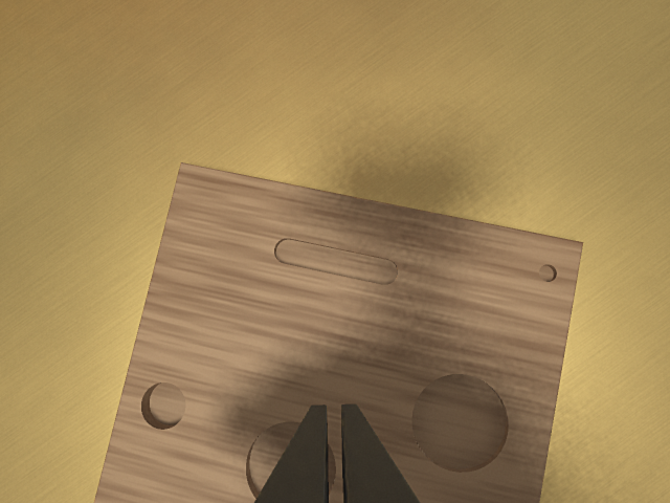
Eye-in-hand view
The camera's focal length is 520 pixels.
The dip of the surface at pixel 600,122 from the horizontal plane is 0 deg.
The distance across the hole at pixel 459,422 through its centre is 30 millimetres.
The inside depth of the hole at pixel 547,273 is 3 millimetres.
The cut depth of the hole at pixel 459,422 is 4 millimetres.
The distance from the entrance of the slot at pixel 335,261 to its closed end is 3 millimetres.
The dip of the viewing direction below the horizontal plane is 82 deg.
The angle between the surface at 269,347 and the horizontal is 0 deg.
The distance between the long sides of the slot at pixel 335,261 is 9 millimetres.
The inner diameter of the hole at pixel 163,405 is 15 millimetres.
